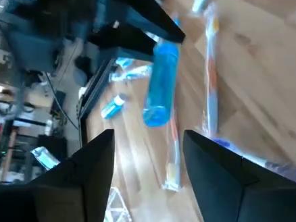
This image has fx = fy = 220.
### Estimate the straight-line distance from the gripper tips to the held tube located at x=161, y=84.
2.6 in

